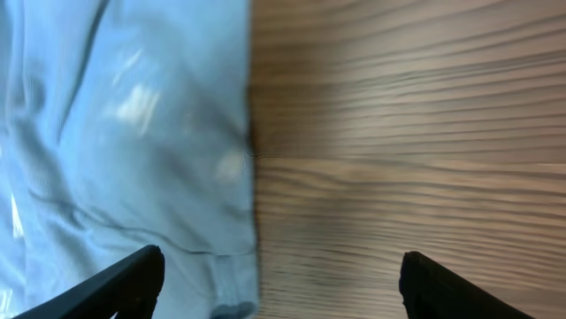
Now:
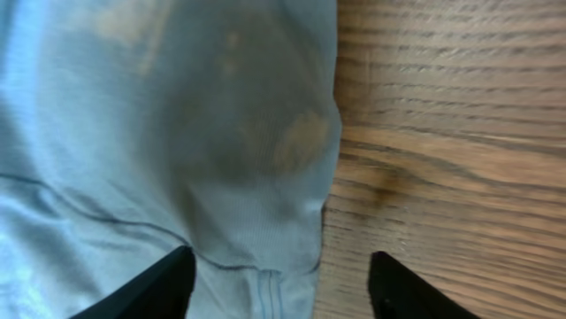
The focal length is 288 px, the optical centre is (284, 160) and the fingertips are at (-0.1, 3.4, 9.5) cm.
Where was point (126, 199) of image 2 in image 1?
[129, 213]
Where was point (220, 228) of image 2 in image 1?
[189, 227]
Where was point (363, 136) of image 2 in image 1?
[273, 162]
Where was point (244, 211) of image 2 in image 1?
[202, 217]
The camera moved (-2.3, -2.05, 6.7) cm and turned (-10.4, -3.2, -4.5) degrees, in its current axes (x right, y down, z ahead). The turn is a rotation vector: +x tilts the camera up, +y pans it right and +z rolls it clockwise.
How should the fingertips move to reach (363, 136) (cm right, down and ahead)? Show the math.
In image 1: (273, 162)
Lens distortion: small
Corrected for the turn = (273, 162) rotated by (10.4, 3.2, 4.5) degrees = (291, 109)
Disparity in x = 291 - 363 = -72 px
Pixels from centre = 291 - 284 = 7 px
Depth = (focal length * move right - pixels from centre * move ahead) / disparity = (288 * (-2.3) - 7 * 6.7) / (-72) = (-662.4 - 46.9) / (-72) = -709.3 / (-72) = 9.9 cm
Right of the camera = (x - centre x) * depth / focal length = (363 - 284) * 9.9 / 288 = 2.7 cm
Down from the camera = (y - centre y) * depth / focal length = (136 - 160) * 9.9 / 288 = -0.8 cm
From the fingertips = (right, down, depth) - fingertips = (2.7, -0.8, 9.9) - (-0.1, 3.4, 9.5) = (2.8, -4.2, 0.4) cm
Between the fingers? no
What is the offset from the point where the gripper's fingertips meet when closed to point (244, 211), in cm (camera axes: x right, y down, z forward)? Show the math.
In image 1: (202, 217)
Lens distortion: small
Corrected for the turn = (202, 217) rotated by (10.4, 3.2, 4.5) degrees = (218, 158)
Disparity in y = 158 - 211 = -53 px
Pixels from centre = 158 - 160 = -2 px
Depth = (focal length * move down - pixels from centre * move ahead) / disparity = (288 * (-2.05) - (-2) * 6.7) / (-53) = (-590.4 - (-13.4)) / (-53) = -577 / (-53) = 10.9 cm
Right of the camera = (x - centre x) * depth / focal length = (244 - 284) * 10.9 / 288 = -1.5 cm
Down from the camera = (y - centre y) * depth / focal length = (211 - 160) * 10.9 / 288 = 1.9 cm
From the fingertips = (right, down, depth) - fingertips = (-1.5, 1.9, 10.9) - (-0.1, 3.4, 9.5) = (-1.4, -1.5, 1.4) cm
Between the fingers? no
